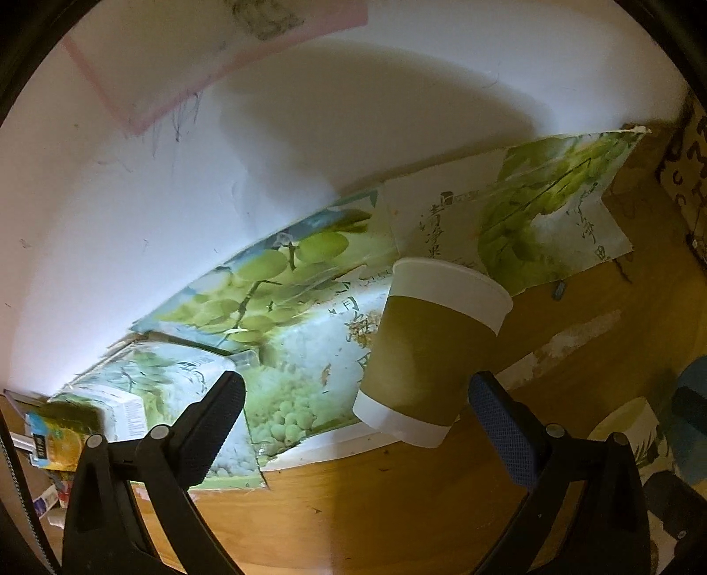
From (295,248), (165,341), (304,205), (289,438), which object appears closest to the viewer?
(304,205)

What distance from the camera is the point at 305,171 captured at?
3.40 inches

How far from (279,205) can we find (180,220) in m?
0.039

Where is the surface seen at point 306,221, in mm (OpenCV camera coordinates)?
(-19, -31, 108)

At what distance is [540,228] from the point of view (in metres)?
0.173

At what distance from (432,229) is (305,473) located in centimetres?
18.4

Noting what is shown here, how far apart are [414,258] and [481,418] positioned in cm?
7.9

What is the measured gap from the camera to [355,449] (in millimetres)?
164

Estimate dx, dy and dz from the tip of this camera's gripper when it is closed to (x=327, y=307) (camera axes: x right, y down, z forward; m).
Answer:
(-0.018, -0.027, 0.059)

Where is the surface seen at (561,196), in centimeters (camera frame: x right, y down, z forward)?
(15.2, -7.3, 14.7)

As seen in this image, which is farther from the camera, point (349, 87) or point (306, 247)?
point (306, 247)

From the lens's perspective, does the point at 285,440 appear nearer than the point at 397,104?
No

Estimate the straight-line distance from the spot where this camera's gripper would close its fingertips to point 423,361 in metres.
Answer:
0.034

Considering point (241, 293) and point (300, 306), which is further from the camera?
point (300, 306)

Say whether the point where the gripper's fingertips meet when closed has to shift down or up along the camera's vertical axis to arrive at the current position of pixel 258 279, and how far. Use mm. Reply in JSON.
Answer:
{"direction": "up", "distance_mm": 43}

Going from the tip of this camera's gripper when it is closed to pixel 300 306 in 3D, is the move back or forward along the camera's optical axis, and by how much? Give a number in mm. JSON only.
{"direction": "forward", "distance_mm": 46}

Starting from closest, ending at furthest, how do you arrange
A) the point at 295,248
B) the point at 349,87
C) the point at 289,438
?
1. the point at 349,87
2. the point at 295,248
3. the point at 289,438

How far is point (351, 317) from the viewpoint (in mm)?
197

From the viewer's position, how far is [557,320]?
156mm

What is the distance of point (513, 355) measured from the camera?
0.520 ft

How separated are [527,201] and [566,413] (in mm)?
147

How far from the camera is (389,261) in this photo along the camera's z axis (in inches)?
6.33

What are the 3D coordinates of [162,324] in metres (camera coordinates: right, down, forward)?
(-0.114, 0.017, 0.133)

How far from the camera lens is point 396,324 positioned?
0.128 meters

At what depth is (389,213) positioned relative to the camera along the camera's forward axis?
4.68 inches

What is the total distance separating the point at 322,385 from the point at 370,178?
0.142m

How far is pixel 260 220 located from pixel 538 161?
0.456 feet
